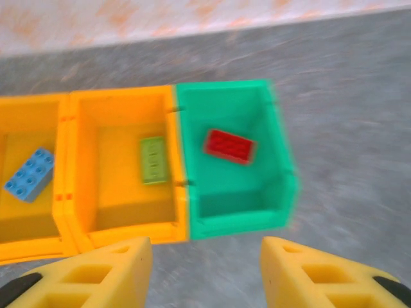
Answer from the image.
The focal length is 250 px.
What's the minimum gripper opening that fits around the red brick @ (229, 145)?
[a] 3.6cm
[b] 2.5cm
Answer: a
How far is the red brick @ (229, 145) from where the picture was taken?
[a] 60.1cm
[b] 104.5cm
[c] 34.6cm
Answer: c
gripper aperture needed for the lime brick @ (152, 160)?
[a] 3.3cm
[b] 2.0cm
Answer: a
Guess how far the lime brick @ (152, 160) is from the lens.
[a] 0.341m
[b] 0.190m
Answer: a
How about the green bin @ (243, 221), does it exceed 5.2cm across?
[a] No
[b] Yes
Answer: b
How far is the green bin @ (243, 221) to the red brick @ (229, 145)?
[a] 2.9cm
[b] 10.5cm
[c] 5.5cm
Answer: b
